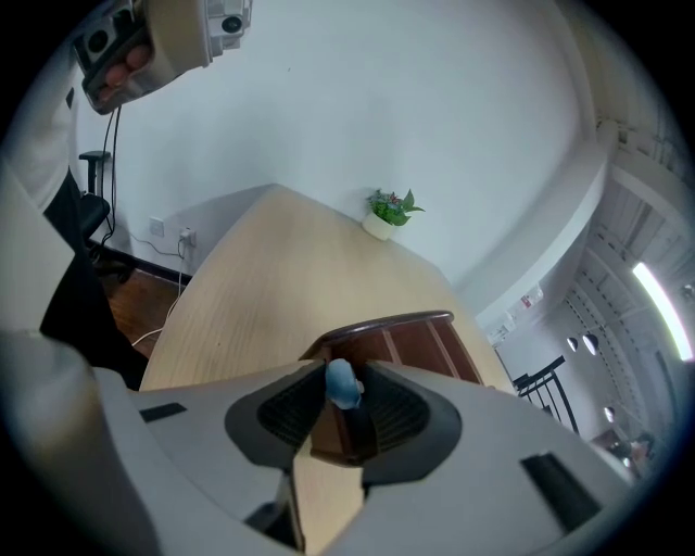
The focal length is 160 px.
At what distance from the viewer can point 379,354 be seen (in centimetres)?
13.3

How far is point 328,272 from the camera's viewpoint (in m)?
0.316

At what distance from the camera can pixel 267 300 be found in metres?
0.200

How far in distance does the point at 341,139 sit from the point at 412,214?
17.64 inches

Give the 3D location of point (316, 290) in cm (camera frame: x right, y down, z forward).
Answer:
(-4.8, 2.0, 26.3)

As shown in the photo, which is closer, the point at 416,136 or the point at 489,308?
the point at 416,136

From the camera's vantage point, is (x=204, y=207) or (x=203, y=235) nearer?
(x=204, y=207)

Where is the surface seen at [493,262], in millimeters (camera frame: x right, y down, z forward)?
(1134, -123, 1009)

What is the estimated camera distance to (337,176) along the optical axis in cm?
56.3

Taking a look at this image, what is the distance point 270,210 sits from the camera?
1.209 feet

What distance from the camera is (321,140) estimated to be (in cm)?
46.7

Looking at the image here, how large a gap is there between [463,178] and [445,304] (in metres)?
0.593

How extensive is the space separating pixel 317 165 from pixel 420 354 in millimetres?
644

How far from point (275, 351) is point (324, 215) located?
47.0 centimetres

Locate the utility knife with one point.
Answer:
(342, 384)

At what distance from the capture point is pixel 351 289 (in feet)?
1.037

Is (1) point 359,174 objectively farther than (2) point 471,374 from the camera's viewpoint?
Yes

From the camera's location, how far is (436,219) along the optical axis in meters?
0.748
